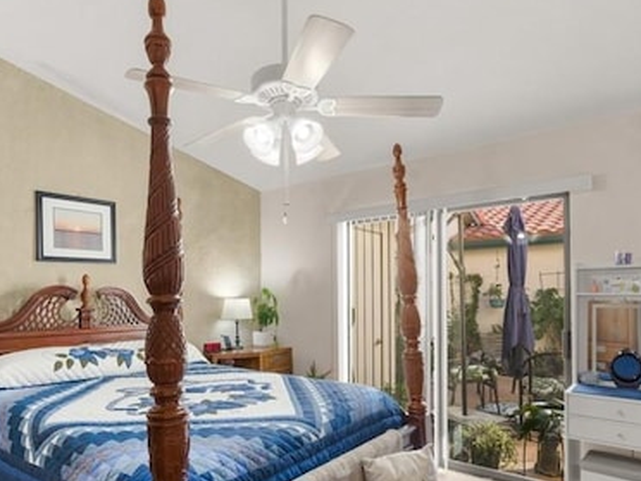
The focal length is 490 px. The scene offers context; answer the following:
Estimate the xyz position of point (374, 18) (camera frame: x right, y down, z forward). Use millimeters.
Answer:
(257, -1088, 2587)

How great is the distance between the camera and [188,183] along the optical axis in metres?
4.60

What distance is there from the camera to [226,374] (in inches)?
126

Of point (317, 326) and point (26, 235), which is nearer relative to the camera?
point (26, 235)

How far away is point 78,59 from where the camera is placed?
3279 millimetres

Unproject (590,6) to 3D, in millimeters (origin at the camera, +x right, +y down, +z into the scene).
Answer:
(1187, -1024, 2385)

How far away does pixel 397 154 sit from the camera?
2.80 m

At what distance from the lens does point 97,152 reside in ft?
12.9

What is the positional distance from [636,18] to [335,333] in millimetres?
3067

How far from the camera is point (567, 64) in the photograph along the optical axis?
111 inches

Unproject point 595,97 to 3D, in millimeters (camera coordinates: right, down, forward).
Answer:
(1613, -825, 3122)

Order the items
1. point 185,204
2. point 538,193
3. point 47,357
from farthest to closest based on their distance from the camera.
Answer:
point 185,204 → point 538,193 → point 47,357

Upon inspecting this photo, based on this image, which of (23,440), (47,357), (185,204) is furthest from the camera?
(185,204)

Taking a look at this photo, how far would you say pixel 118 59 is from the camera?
3.22 m

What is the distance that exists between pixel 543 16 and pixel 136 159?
314cm

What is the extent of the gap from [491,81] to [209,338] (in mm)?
3206

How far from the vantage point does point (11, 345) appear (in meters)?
3.09

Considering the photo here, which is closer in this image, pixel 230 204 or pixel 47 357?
pixel 47 357

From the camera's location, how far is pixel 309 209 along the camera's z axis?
4779mm

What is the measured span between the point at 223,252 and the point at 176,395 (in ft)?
11.6

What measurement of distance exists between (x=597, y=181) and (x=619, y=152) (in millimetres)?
204

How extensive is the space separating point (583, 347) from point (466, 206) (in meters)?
1.27

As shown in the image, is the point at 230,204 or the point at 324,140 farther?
the point at 230,204
